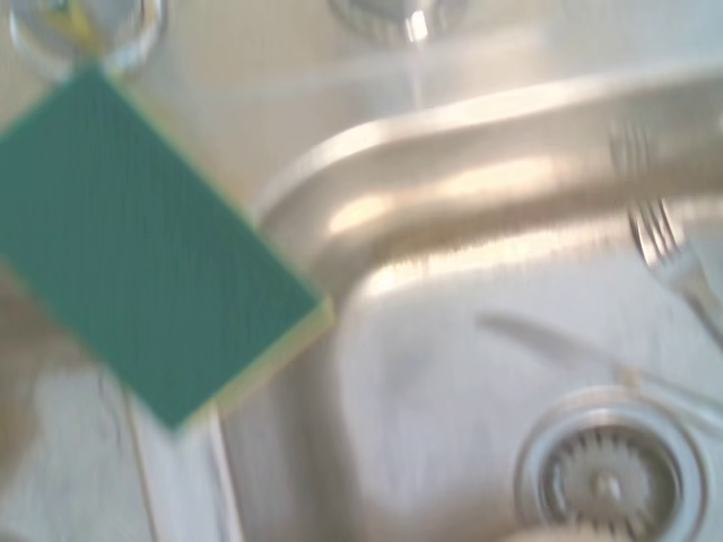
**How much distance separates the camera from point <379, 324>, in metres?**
Maybe 0.432 m.

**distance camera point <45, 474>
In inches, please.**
Looks like 16.9 in.

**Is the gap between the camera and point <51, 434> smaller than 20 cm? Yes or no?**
No.

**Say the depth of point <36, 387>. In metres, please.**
The depth is 0.429 m.

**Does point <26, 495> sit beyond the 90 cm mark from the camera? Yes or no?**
No.

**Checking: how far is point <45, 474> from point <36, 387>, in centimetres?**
Best guess: 5.5 cm.

